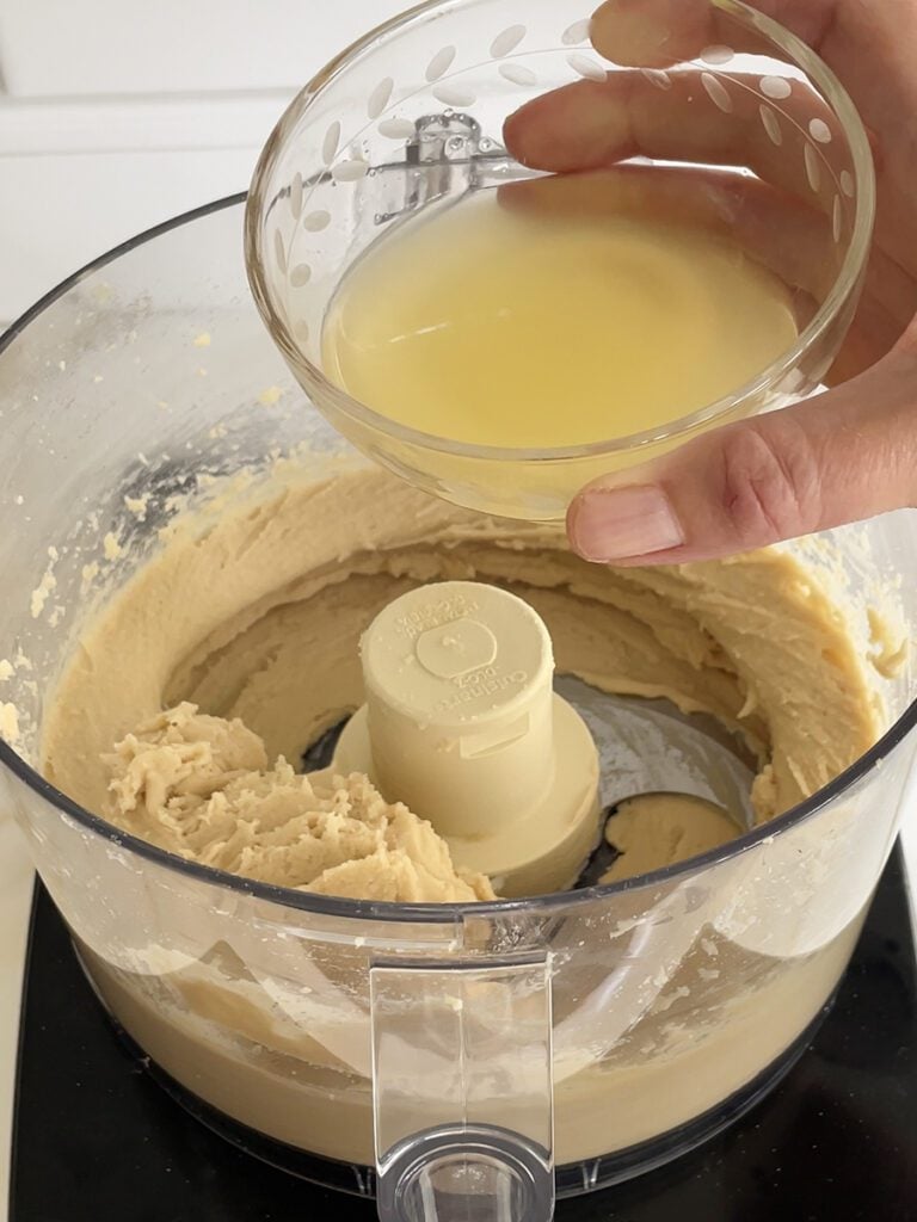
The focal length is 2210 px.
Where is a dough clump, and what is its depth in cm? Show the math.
Pixel: (275, 815)
Edges: (103, 757), (492, 893)
Apparent span = √((492 - 103)² + (893 - 757)²) = 412 px
Actual span ≈ 7.5 cm
Distance = focal length × actual span / apparent span = 2210 × 7.5 / 412 = 40.2 cm
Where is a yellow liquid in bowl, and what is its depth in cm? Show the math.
Pixel: (551, 319)
Edges: (322, 334), (788, 312)
Apparent span = √((788 - 322)² + (334 - 312)²) = 467 px
Actual span ≈ 7.6 cm
Distance = focal length × actual span / apparent span = 2210 × 7.6 / 467 = 36.0 cm
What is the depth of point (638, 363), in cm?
35.3
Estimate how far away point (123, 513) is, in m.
0.481
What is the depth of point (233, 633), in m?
0.481
